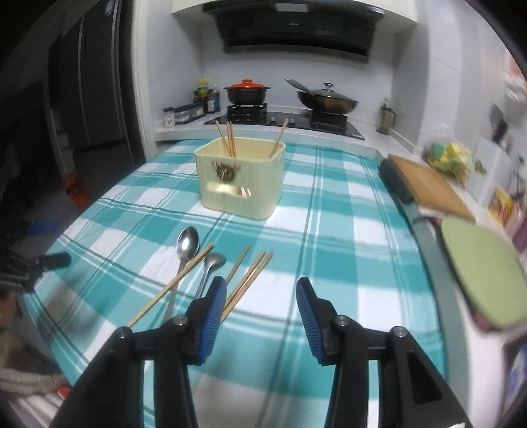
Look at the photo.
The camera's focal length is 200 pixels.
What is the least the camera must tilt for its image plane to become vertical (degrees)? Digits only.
37
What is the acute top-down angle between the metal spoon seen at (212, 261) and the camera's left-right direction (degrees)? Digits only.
64
